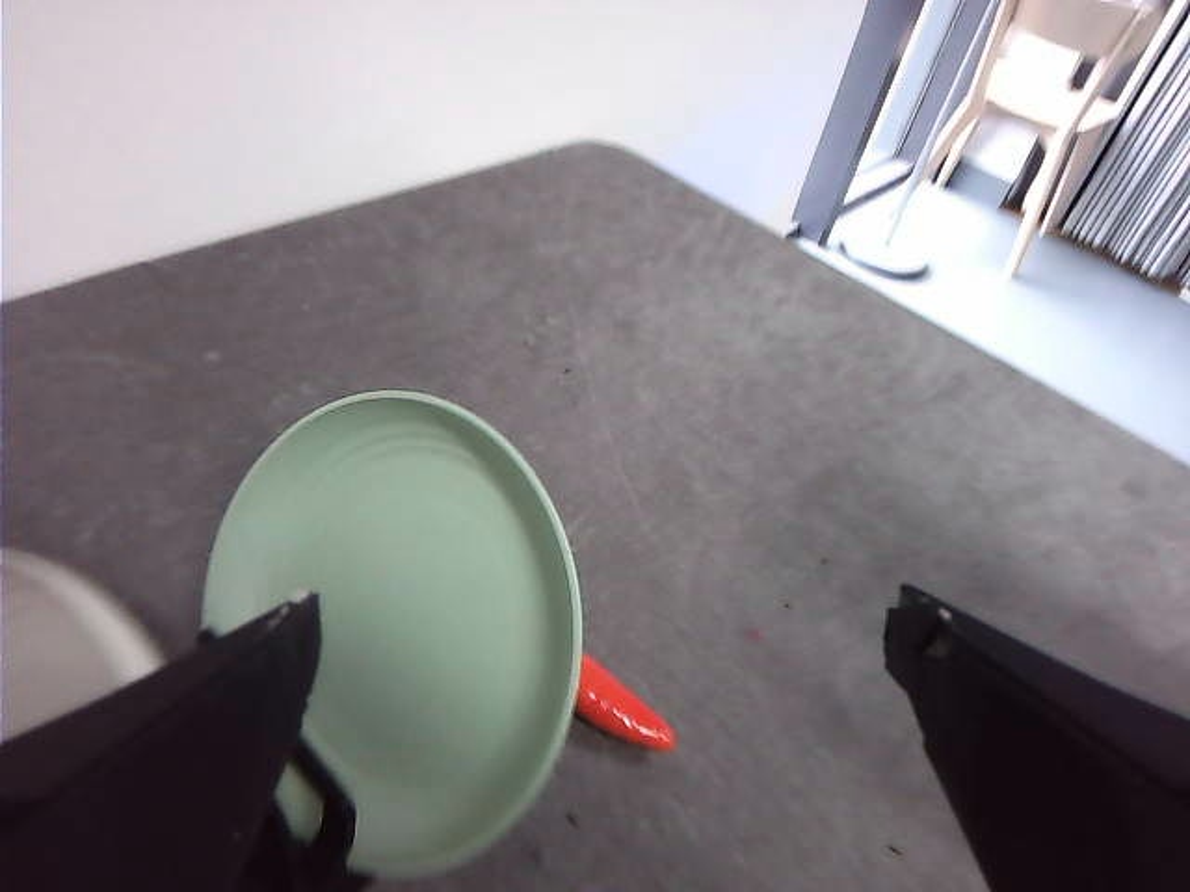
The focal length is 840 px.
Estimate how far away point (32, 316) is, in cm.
58.2
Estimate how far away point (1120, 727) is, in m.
0.087
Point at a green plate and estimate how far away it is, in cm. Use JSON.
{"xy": [391, 506], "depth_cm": 39.4}
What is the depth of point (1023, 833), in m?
0.100
